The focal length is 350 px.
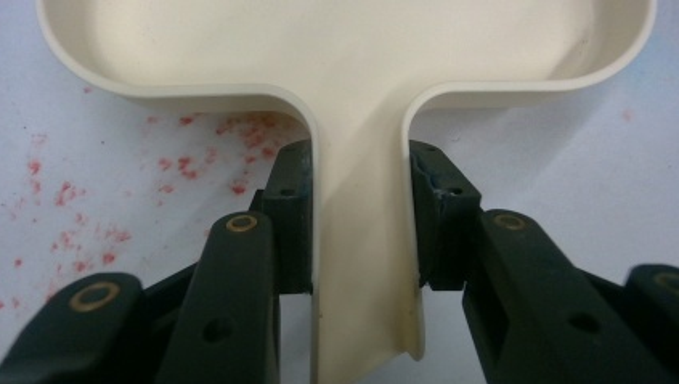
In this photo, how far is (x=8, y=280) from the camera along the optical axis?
4.88 inches

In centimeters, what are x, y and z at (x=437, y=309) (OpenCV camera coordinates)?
(3.6, 4.3, 12.7)

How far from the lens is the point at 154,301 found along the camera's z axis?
6.0 centimetres

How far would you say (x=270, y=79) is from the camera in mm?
110

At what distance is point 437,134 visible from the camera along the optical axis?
129 millimetres

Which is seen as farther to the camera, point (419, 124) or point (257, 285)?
point (419, 124)

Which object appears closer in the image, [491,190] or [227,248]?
[227,248]

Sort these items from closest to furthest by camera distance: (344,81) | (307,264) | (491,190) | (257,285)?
(257,285) < (307,264) < (344,81) < (491,190)

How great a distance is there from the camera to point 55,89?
0.12 metres

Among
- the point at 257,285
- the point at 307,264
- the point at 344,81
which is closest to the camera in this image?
the point at 257,285

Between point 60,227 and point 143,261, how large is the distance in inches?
1.28

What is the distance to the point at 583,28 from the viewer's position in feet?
0.38

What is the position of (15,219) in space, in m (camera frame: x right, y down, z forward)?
(-0.117, 0.010, 0.124)

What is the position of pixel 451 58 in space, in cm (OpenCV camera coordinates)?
(3.6, -4.3, 11.1)

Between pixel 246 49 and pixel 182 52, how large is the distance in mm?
19

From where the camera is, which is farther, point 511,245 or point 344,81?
point 344,81

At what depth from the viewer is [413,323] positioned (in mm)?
91

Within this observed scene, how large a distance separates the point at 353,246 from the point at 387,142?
32 mm

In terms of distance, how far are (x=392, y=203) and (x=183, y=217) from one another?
0.08 metres

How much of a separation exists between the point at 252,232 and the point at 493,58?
9.3cm

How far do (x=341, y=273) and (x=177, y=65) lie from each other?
0.08m

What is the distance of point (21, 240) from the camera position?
0.407 ft

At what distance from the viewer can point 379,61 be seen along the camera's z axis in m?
0.11
